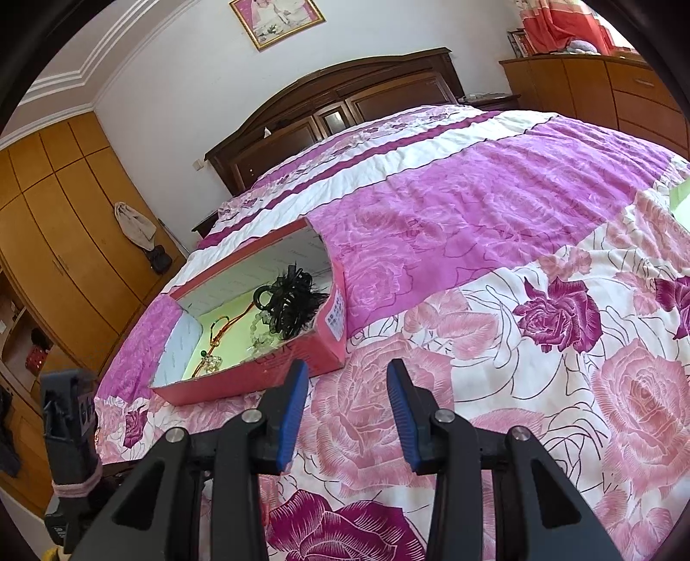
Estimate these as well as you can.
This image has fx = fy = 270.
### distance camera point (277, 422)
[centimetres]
Seen from the camera, point (277, 422) lies at a depth of 7.7 cm.

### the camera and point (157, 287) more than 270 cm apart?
no

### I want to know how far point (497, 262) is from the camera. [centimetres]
Point (497, 262) lies at roughly 21.9 cm from the camera.

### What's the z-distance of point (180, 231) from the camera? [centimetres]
In camera coordinates, point (180, 231) has a depth of 214.7 cm.

